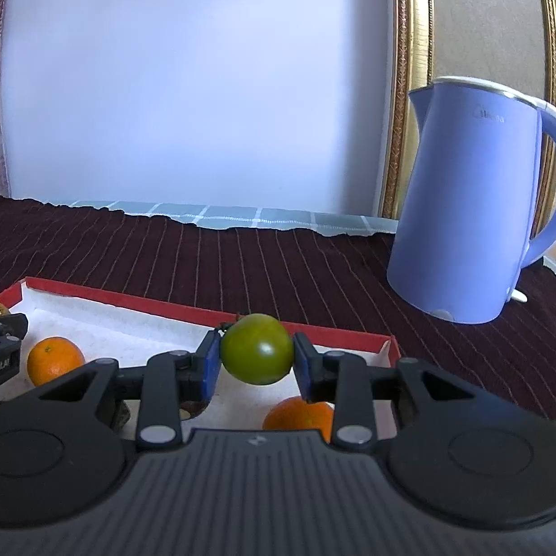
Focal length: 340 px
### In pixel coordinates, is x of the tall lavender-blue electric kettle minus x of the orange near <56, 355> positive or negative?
positive

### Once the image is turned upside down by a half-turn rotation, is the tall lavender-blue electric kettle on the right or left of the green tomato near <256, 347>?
left

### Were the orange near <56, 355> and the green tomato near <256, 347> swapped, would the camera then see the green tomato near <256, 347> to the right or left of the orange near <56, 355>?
left

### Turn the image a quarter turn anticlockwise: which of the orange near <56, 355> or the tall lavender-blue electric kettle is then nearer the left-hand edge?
the tall lavender-blue electric kettle

